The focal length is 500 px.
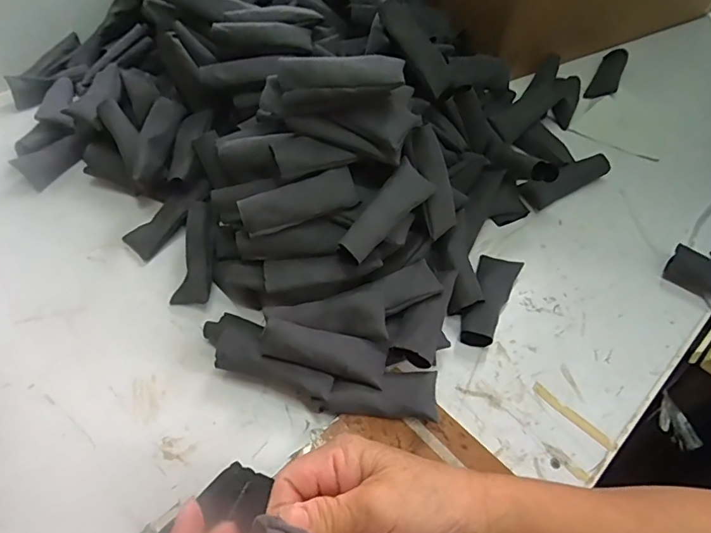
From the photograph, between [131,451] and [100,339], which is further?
[100,339]

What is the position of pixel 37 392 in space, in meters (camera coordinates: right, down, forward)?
(-0.281, 0.112, 0.452)

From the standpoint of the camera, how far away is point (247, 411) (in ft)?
1.430

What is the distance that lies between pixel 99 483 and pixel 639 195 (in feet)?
2.028

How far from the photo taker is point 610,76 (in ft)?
2.253

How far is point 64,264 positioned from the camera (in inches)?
21.07

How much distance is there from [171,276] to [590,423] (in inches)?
16.56

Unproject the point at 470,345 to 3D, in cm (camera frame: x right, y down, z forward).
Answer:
(10.9, 7.4, 46.5)

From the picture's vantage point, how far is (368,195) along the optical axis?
0.450 meters

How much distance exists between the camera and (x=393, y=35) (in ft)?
1.650

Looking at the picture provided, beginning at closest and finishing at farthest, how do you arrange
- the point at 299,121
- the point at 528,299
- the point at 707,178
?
the point at 299,121 → the point at 528,299 → the point at 707,178

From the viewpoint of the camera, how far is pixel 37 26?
762 mm

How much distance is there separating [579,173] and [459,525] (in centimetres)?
45.2

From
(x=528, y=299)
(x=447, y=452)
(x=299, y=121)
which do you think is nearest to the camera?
(x=447, y=452)

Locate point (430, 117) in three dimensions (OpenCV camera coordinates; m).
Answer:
(0.080, -0.159, 0.530)

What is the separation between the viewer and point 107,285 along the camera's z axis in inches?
20.37

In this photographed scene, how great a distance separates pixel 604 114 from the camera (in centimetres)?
64.3

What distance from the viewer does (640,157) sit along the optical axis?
608 mm

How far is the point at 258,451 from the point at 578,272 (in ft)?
1.173

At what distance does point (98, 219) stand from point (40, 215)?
0.064 meters

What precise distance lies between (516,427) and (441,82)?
0.343 meters

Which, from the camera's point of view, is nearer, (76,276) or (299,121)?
(299,121)
